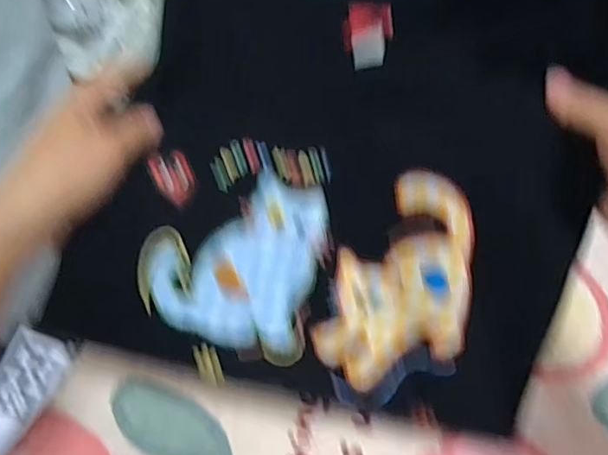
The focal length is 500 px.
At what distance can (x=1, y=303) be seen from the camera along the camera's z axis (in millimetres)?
234

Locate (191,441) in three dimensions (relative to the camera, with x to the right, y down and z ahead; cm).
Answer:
(-8.3, 15.4, 36.4)

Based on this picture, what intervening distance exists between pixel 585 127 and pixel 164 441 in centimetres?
34.2

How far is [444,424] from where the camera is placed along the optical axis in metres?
0.39

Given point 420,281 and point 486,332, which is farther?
point 486,332

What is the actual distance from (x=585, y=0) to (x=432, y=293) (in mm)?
195

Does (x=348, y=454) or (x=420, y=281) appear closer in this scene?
(x=420, y=281)

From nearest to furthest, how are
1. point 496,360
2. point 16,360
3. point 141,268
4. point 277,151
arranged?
point 16,360
point 141,268
point 277,151
point 496,360

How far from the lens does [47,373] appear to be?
9.19 inches

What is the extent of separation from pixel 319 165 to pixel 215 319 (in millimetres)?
123

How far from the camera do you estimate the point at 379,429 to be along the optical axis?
0.39m

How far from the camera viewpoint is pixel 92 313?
0.37 m

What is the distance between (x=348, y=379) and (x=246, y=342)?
0.233 feet

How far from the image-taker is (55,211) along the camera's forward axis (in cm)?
25.4

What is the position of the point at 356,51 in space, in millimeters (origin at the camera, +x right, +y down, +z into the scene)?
(38, -134, 383)

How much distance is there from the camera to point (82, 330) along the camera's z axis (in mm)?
368

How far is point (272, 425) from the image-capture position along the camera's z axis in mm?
379

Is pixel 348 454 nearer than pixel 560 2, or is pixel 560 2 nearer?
pixel 560 2

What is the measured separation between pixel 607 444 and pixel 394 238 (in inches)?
8.73

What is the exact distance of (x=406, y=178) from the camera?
33.6 centimetres

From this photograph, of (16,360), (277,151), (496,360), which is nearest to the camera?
(16,360)

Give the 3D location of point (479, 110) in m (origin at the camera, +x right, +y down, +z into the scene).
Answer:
(0.120, -0.084, 0.369)

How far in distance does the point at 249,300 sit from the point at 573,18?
0.26 m
